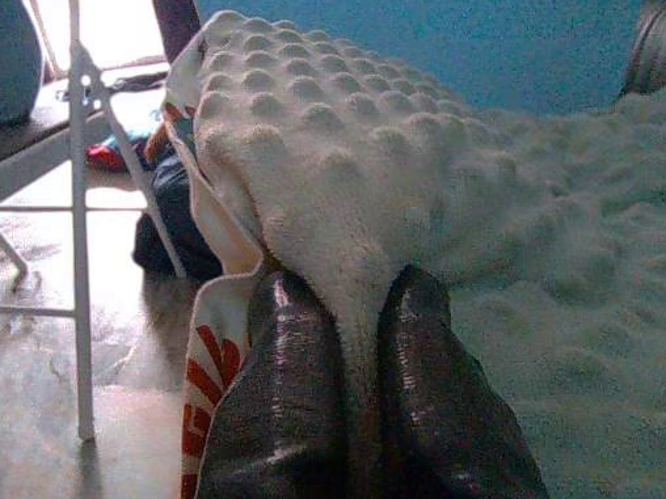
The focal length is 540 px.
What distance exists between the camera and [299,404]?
6.0 centimetres

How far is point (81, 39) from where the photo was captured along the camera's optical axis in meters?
0.735

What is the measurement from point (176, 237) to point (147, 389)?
300 mm

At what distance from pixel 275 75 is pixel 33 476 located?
0.803 meters

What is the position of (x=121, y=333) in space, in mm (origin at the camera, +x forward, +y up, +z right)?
(976, -158, -395)

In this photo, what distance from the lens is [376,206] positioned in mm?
95

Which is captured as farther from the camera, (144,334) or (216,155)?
(144,334)

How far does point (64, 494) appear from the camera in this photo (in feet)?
2.316

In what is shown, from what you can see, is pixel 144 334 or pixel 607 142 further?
pixel 144 334

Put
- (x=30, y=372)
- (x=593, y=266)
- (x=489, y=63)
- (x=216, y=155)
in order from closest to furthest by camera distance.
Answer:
(x=216, y=155) → (x=593, y=266) → (x=489, y=63) → (x=30, y=372)

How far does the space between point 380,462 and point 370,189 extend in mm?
48

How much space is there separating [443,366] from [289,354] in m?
0.019

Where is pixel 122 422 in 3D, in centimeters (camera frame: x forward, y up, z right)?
(80.6, -26.9, -32.6)

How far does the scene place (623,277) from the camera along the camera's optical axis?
13.3cm

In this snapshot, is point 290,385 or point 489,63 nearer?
point 290,385

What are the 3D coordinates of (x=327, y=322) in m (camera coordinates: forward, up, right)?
(0.073, -0.010, -0.001)

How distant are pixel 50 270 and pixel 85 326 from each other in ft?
1.658

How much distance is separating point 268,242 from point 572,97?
447 millimetres

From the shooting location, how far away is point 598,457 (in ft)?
0.275

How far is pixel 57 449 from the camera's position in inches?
30.27

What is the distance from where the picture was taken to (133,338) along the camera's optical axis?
3.160 ft

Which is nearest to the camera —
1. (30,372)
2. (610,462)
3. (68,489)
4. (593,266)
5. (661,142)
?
(610,462)

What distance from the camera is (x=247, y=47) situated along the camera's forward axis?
179 millimetres
